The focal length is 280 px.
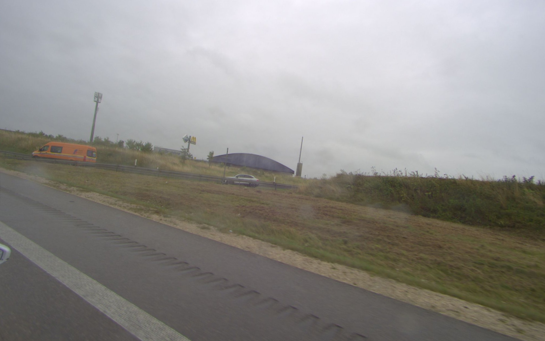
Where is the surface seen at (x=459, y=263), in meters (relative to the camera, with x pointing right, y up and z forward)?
(4.74, -2.10, 7.13)

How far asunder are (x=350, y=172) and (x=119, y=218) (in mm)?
25784

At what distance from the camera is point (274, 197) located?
18921mm

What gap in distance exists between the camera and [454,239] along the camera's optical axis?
9878mm

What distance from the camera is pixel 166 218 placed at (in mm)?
7935

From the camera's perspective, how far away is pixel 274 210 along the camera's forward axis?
11.9 meters

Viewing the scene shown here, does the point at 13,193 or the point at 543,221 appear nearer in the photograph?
the point at 13,193

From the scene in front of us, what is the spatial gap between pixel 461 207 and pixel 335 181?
33.3 feet

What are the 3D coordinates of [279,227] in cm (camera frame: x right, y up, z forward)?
(18, -163, 963)

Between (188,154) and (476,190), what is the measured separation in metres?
46.9

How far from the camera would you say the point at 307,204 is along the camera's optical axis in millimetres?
17420

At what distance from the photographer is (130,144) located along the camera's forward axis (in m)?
58.8

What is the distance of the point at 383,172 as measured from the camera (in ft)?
82.3

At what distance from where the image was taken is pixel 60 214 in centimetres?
660

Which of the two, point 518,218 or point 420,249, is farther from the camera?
point 518,218

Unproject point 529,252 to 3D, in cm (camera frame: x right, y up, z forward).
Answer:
(865, -241, 946)

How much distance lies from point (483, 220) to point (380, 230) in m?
13.3

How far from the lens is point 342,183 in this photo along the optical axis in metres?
26.1

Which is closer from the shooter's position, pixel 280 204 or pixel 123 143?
pixel 280 204

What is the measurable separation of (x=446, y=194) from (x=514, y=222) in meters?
4.16

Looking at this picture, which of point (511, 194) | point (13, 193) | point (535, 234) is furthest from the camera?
point (511, 194)

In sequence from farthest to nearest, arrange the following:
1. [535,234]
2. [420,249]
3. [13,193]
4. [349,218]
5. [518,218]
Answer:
[518,218], [535,234], [349,218], [13,193], [420,249]

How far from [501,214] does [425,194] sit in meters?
4.78
